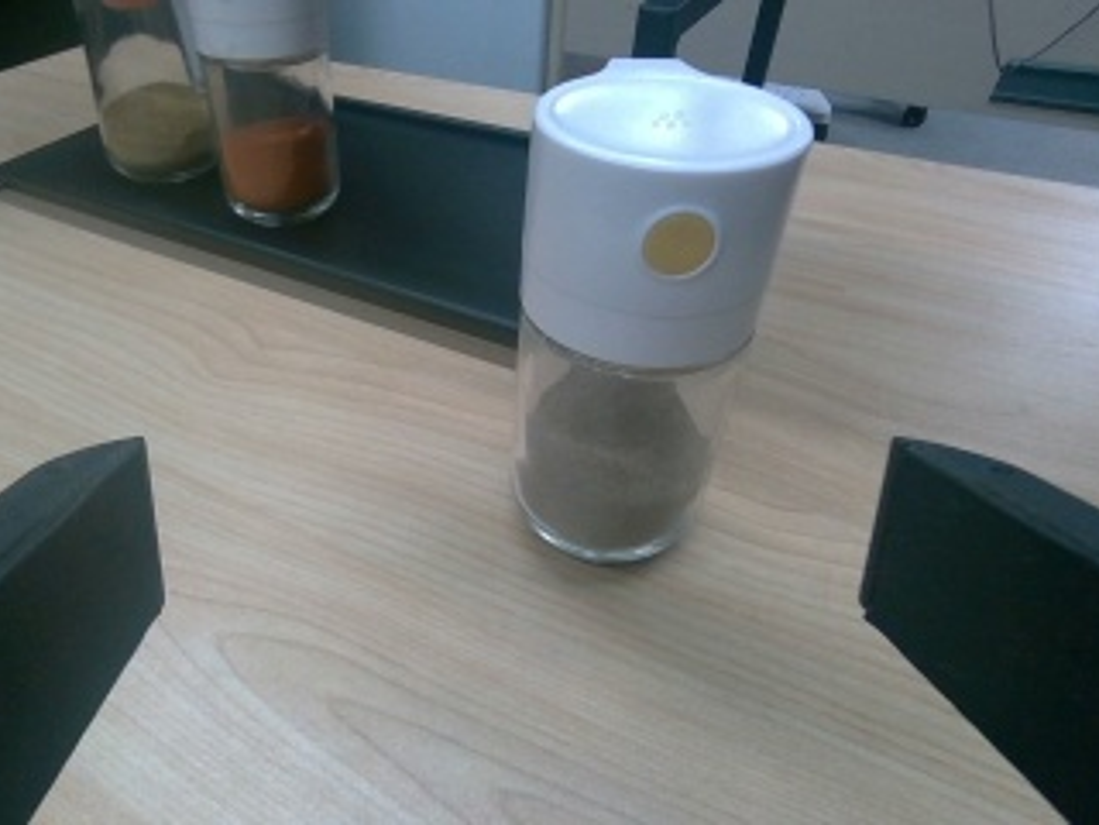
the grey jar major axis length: 13.0 cm
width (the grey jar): 5.4 cm
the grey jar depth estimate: 16.4 cm
